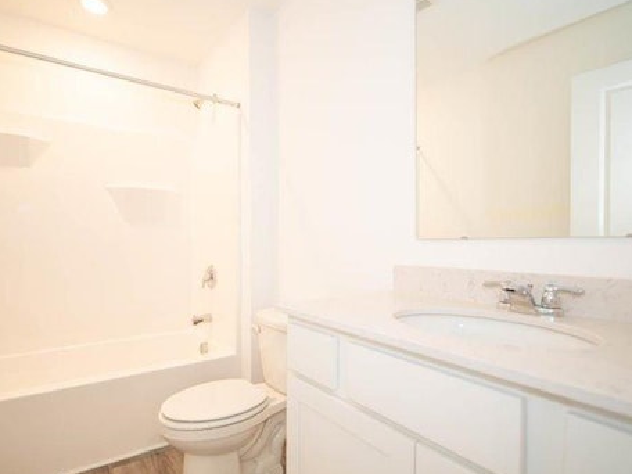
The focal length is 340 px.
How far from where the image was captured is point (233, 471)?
1.37m

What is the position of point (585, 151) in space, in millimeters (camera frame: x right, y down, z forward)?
(704, -224, 975)

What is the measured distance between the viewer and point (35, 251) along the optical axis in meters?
1.95

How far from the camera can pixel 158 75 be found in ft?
7.99

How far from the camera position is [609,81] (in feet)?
3.09

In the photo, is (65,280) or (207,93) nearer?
(65,280)

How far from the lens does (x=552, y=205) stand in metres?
1.02

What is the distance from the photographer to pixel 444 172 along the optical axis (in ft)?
4.15

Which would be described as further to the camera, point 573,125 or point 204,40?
point 204,40

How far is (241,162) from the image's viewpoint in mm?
2075

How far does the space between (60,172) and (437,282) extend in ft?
7.61

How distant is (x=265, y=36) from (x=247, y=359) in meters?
1.95

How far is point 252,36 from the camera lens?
199 cm

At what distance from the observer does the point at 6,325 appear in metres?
1.85

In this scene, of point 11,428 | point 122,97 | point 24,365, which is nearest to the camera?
point 11,428

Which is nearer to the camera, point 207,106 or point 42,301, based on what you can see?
point 42,301

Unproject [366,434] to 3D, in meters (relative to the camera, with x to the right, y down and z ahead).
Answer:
(0.11, 0.47, 0.79)

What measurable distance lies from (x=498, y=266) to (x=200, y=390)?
1.32 meters

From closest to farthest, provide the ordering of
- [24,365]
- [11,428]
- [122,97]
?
[11,428], [24,365], [122,97]

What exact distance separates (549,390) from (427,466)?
306 mm

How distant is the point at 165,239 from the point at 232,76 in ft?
4.11

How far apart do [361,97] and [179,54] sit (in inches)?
66.6

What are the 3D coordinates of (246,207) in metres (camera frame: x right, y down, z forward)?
(-0.45, -0.18, 2.03)
